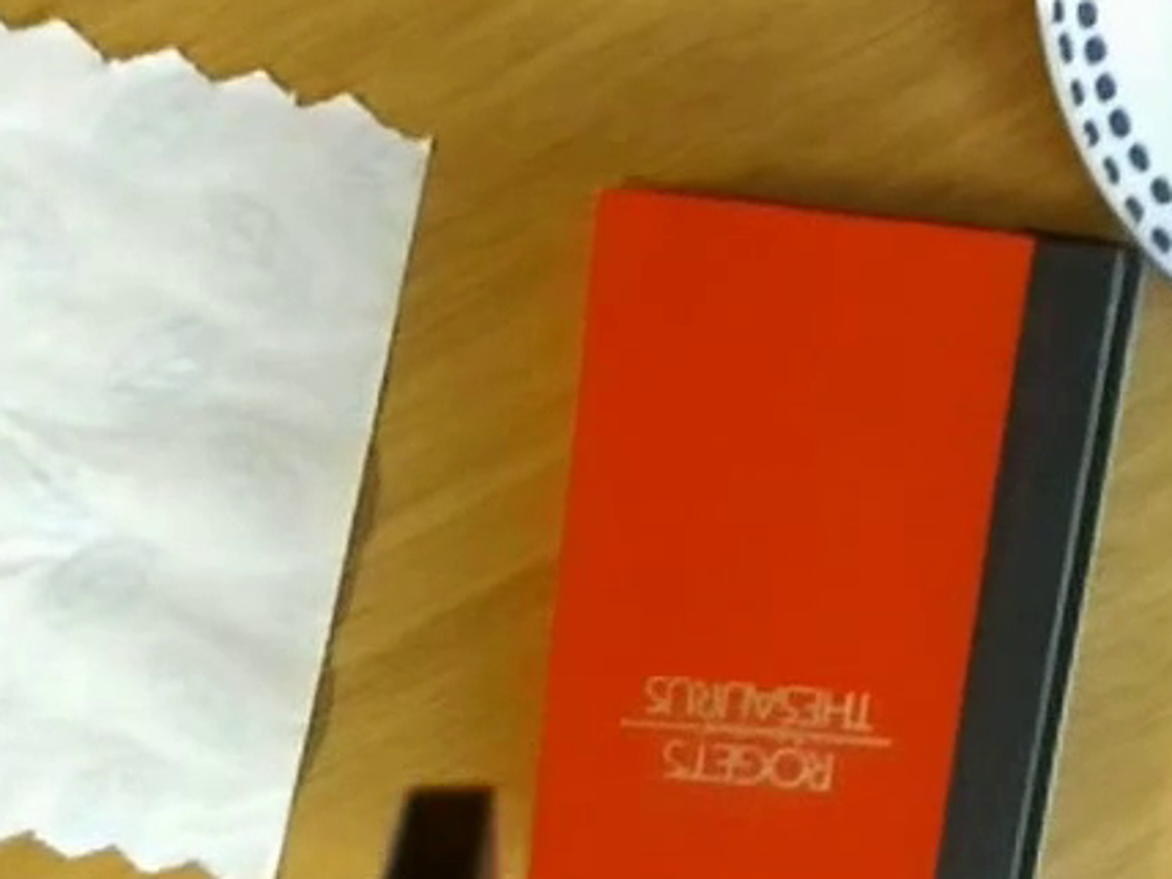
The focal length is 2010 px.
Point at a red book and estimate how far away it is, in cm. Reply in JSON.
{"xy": [852, 368], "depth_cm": 58.0}
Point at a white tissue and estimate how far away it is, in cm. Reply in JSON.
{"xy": [1, 609], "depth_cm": 61.4}
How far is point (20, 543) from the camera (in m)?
0.610
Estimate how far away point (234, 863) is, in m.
0.643
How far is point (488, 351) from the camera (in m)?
0.608
